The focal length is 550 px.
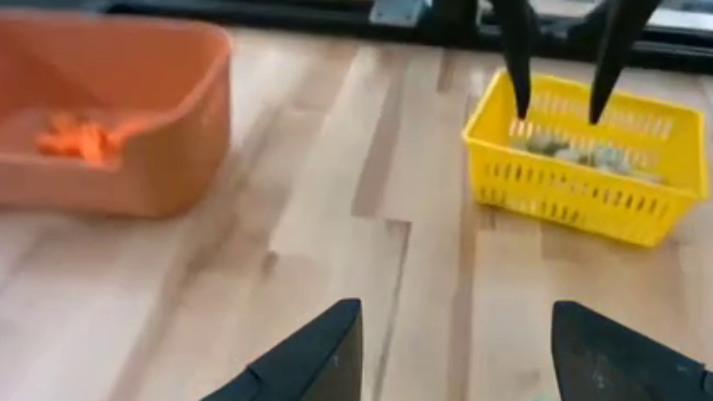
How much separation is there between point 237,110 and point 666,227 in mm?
345

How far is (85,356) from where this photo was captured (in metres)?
0.29

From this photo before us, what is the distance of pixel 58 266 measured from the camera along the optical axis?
345 millimetres

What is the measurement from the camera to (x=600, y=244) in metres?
0.35

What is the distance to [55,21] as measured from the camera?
43.1cm

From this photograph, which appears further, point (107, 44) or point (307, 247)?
point (107, 44)

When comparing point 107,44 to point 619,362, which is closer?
point 619,362

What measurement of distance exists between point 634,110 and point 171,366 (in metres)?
0.35

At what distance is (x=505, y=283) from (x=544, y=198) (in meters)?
0.07

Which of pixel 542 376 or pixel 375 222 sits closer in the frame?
pixel 542 376

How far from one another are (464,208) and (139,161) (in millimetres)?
208

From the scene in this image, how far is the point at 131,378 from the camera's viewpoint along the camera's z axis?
0.931 ft

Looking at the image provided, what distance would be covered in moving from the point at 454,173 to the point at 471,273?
4.00 inches

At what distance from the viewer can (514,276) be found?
330mm

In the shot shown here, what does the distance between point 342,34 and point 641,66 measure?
0.31 m

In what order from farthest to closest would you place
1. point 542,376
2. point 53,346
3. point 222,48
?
point 222,48, point 53,346, point 542,376

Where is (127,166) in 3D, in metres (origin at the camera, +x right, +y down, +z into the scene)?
(-0.132, -0.019, 0.334)

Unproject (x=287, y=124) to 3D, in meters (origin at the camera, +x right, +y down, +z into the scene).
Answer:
(-0.056, -0.062, 0.465)

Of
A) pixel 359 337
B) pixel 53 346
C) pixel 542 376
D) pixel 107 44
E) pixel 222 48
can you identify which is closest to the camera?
pixel 359 337

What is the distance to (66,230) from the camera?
369mm

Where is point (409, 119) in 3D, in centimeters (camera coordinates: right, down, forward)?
(4.6, -6.9, 47.2)

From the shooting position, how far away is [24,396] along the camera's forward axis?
0.28 metres

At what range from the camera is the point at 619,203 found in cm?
32.8
